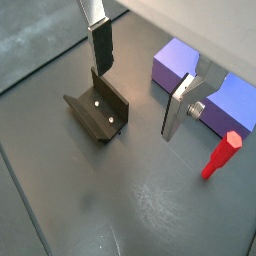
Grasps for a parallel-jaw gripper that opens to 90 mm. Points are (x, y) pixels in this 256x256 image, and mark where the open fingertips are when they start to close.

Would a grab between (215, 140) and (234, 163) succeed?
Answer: Yes

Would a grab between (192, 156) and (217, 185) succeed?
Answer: No

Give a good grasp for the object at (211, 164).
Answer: [[211, 139], [235, 166]]

